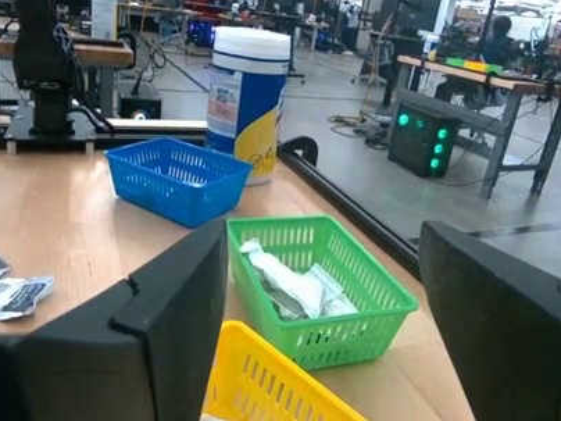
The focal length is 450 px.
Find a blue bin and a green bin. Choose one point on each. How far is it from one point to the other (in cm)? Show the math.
Blue bin: at (178, 189), depth ≈ 51.3 cm
Green bin: at (325, 342), depth ≈ 33.7 cm
Gap across the image ≈ 18.3 cm
Depth gap = 51.3 − 33.7 = 17.6 cm
Distance = √(gap across the image² + depth gap²) = √(18.3² + 17.6²) = 25.4 cm
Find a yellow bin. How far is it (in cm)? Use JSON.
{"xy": [261, 388], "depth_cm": 26.9}
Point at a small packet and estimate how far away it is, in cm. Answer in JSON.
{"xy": [7, 302], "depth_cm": 36.1}
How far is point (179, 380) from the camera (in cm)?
7.5
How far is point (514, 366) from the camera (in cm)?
6.9
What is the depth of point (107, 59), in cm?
122.9
